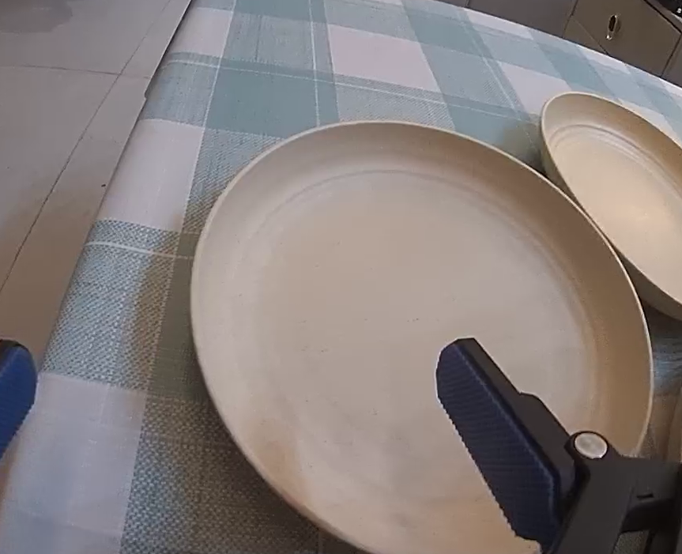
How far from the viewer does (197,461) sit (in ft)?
0.472

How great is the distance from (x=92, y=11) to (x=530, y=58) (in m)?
1.266

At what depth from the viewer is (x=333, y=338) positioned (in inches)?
7.22

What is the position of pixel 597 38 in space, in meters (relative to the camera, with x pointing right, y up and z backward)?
(0.645, 0.519, -0.939)

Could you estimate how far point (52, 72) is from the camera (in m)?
0.918

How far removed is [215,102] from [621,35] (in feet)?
3.358

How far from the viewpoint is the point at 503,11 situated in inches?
48.28

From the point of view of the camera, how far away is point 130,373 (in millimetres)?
154

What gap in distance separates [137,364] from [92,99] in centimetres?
96.8

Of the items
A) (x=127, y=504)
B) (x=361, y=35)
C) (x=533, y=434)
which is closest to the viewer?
(x=533, y=434)

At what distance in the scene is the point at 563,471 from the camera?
0.240 feet

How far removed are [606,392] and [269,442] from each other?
0.475ft

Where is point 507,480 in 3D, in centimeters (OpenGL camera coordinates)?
(3.4, -4.1, -8.7)

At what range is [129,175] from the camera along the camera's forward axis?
204 millimetres

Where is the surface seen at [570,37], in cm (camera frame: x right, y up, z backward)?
(63.3, 57.6, -105.2)

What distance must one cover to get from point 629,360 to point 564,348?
33 mm

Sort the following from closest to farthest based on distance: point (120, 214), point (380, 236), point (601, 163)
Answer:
point (120, 214), point (380, 236), point (601, 163)

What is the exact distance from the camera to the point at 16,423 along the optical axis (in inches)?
3.42

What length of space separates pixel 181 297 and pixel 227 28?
22.3cm

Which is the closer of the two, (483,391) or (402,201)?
(483,391)

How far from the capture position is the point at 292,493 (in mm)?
125

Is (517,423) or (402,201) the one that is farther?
(402,201)

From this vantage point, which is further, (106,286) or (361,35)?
(361,35)
